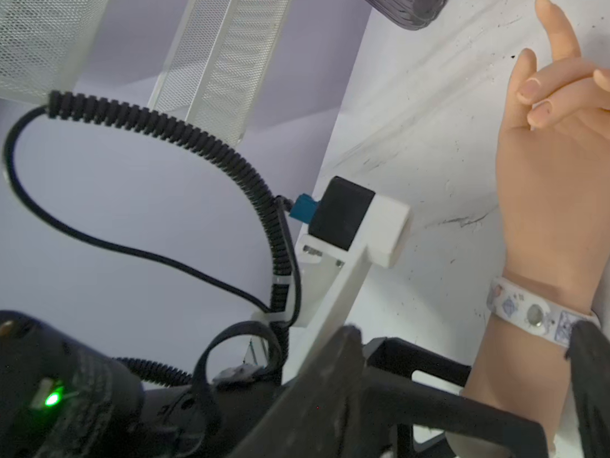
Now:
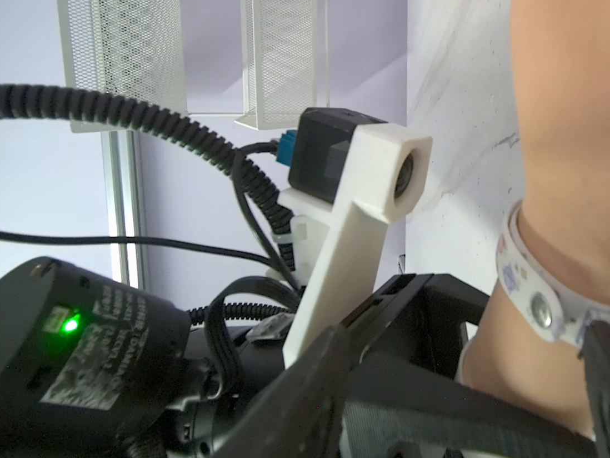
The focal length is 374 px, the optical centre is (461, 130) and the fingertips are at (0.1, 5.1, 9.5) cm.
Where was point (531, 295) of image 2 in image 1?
[528, 309]
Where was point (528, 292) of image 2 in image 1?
[525, 308]
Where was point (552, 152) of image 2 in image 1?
[530, 226]
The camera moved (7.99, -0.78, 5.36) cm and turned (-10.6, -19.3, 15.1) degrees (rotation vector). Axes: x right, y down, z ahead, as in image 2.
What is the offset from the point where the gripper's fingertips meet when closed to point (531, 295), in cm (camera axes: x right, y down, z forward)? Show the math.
In image 1: (528, 309)
Lens distortion: small
Corrected for the turn = (528, 309) rotated by (10.6, 19.3, -15.1) degrees = (702, 207)
Shift in x = 702 − 531 = 171 px
Pixels from centre = 702 − 461 = 241 px
Depth = (focal length × move right − pixels from centre × move ahead) ÷ shift = (374 × 7.99 − 241 × 5.36) ÷ 171 = (2988.26 − 1291.76) ÷ 171 = 1696.5 ÷ 171 = 9.9 cm
Right of the camera ≈ 1.9 cm
Down from the camera ≈ 4.1 cm
Offset = (right, down, depth) − fingertips = (1.9, 4.1, 9.9) − (0.1, 5.1, 9.5) = (1.8, -1.0, 0.4) cm
Between the fingers? maybe
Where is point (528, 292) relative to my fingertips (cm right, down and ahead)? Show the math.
In image 1: (525, 308)
Lens distortion: small
Corrected for the turn = (525, 308) rotated by (10.6, 19.3, -15.1) degrees = (699, 207)
Shift in x = 699 − 528 = 171 px
Pixels from centre = 699 − 461 = 238 px
Depth = (focal length × move right − pixels from centre × move ahead) ÷ shift = (374 × 7.99 − 238 × 5.36) ÷ 171 = (2988.26 − 1275.68) ÷ 171 = 1712.58 ÷ 171 = 10.0 cm
Right of the camera ≈ 1.8 cm
Down from the camera ≈ 4.0 cm
Offset = (right, down, depth) − fingertips = (1.8, 4.0, 10.0) − (0.1, 5.1, 9.5) = (1.7, -1.1, 0.5) cm
Between the fingers? maybe
